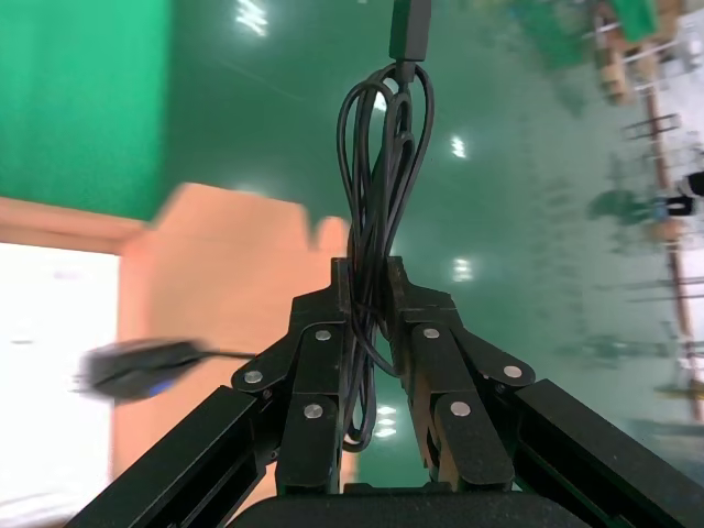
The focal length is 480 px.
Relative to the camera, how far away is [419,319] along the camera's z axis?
120 millimetres

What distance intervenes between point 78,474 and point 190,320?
0.15 metres

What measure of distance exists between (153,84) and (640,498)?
522mm

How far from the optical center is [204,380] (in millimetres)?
417

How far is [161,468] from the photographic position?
0.249 ft

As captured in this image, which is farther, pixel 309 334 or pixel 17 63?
pixel 17 63

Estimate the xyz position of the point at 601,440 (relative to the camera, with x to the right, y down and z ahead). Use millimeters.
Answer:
(42, 30, 82)

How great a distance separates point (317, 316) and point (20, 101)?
394mm

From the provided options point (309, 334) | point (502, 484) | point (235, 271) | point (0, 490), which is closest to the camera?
point (502, 484)

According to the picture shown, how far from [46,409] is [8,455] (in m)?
0.04

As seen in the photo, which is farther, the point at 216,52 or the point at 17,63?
the point at 216,52

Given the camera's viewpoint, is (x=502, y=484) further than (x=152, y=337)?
No

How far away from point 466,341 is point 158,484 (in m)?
0.07

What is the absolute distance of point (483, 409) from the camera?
88 mm

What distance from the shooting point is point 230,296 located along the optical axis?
0.45 metres

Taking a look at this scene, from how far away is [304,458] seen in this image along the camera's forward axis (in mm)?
78

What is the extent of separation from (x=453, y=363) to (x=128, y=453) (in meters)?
0.38

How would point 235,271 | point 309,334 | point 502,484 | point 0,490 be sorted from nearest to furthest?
1. point 502,484
2. point 309,334
3. point 0,490
4. point 235,271

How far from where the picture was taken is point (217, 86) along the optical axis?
54.4 centimetres

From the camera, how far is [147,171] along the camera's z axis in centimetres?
45.9

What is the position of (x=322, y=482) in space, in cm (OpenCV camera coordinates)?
(-0.5, 3.4, 7.3)

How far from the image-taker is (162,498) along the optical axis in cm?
7.1

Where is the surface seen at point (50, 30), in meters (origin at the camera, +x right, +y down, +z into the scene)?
(-0.264, -0.204, 0.409)
